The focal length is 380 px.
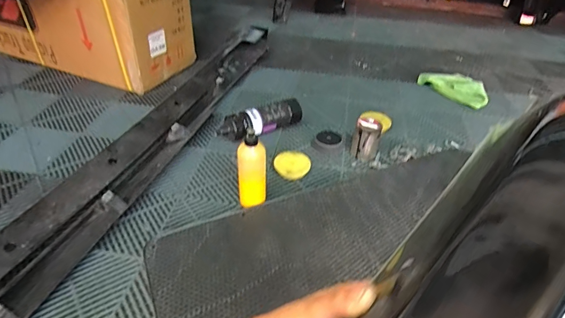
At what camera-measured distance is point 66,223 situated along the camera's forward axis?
0.87 m

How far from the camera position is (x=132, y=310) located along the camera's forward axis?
2.379 feet

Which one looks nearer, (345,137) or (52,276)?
(52,276)

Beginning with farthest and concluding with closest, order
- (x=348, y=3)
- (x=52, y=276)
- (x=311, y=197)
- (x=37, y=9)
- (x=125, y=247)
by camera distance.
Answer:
1. (x=348, y=3)
2. (x=37, y=9)
3. (x=311, y=197)
4. (x=125, y=247)
5. (x=52, y=276)

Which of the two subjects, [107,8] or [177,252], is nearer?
[177,252]

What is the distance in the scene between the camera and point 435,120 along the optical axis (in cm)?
121.4

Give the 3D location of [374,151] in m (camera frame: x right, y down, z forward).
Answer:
(0.262, -0.021, 1.089)

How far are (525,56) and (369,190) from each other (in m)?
1.41

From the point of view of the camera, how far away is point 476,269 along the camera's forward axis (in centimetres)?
22.2

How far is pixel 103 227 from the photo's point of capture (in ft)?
2.93

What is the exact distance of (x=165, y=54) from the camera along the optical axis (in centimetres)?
145.3

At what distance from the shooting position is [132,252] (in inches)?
32.66

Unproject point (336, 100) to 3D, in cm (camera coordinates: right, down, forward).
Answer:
(19.4, -20.9, 136.7)

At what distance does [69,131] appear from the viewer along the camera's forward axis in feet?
4.25

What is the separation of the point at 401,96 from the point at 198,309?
102.3cm

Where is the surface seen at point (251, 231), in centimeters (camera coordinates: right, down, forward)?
(-6.9, 16.4, 86.0)

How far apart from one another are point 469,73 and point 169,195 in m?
1.25

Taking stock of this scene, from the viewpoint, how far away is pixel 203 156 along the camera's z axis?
1.09 m

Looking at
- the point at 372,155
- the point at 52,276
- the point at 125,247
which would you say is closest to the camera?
the point at 52,276

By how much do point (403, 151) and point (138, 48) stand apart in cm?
93.0

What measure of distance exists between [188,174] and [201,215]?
0.15 meters

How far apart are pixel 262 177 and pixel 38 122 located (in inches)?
33.46

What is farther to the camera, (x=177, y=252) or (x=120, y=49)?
(x=120, y=49)
